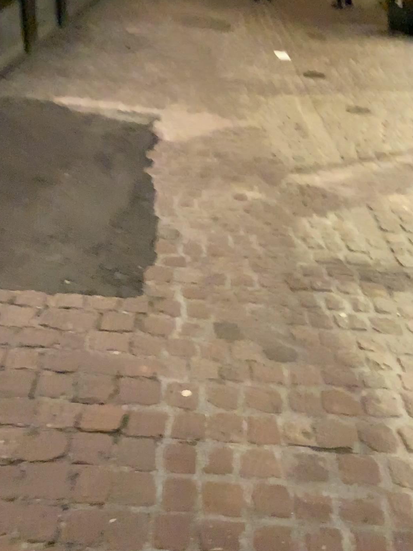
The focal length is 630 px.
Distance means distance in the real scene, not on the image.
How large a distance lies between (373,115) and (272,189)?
1.63m

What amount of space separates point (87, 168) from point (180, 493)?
1.91 metres

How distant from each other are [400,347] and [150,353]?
0.82 meters

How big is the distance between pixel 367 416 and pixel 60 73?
3366 millimetres

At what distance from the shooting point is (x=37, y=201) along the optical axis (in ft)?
8.79

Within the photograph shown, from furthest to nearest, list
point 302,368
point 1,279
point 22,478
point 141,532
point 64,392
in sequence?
point 1,279 > point 302,368 > point 64,392 > point 22,478 > point 141,532

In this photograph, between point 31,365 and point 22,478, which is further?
point 31,365

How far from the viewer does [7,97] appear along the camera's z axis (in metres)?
3.73

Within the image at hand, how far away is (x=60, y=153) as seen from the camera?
3129mm

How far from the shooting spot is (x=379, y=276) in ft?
7.98

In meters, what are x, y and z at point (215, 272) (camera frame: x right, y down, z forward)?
(0.04, -0.01, 2.33)

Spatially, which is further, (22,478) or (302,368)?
(302,368)

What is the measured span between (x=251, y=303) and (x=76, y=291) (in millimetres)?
600

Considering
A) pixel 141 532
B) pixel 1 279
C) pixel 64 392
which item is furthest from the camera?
pixel 1 279

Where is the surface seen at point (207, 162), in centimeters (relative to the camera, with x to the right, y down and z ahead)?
(0, -58, 324)

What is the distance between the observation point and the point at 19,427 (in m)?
1.60

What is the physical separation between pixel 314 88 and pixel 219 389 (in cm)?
347

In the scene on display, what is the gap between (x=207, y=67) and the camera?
4871 millimetres

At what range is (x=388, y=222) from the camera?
284 centimetres

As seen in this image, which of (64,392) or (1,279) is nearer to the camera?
(64,392)

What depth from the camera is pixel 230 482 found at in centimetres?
152

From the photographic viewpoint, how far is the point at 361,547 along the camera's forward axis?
1395 millimetres

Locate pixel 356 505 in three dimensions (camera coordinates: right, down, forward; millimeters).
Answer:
(355, 546, 1493)
